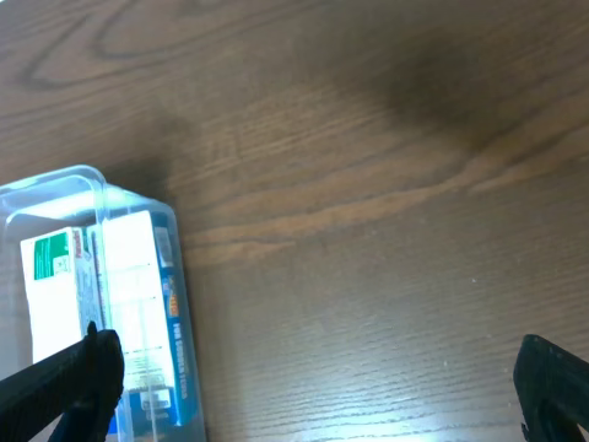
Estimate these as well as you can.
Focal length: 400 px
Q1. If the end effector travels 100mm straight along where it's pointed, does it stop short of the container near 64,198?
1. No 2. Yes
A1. 2

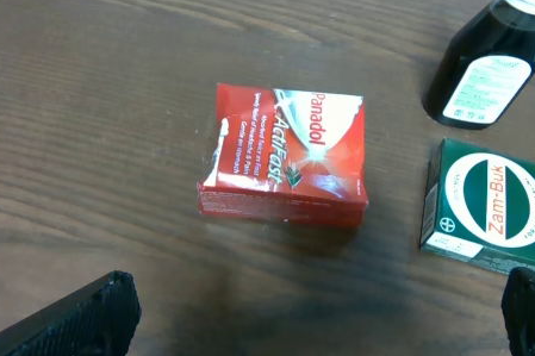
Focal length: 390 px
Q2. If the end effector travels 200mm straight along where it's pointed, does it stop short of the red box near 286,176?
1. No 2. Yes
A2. 1

